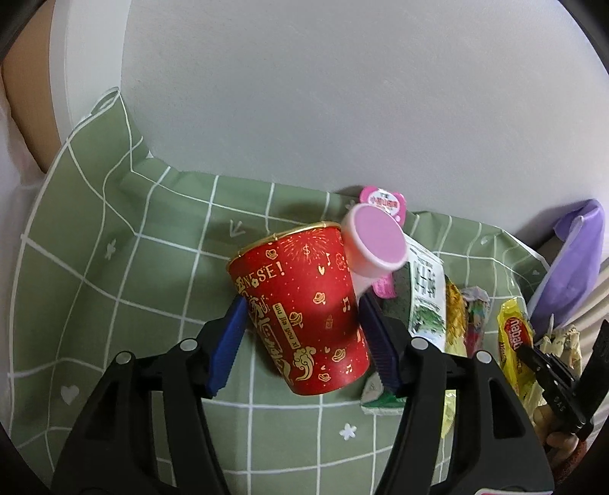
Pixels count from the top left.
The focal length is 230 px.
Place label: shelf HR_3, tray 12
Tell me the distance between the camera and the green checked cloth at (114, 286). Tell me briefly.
About 121 mm from the camera.
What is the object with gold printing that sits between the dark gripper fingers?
It is a red paper cup.
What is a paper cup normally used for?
Holding drinks
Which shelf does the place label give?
The label gives shelf HR_3.
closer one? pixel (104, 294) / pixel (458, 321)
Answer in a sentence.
It's pixel (104, 294).
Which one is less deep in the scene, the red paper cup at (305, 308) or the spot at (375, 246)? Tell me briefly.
The red paper cup.
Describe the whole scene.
A dark gripper with blue pads on its fingers is around a red cup with gold decorations, over a green cloth with a white grid. Behind the cup are a white and pink rounded item and several colourful packets. A plain pale surface fills the background, and a purple item and part of another dark gripper are at the right.
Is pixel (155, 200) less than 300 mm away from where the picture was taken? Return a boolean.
True
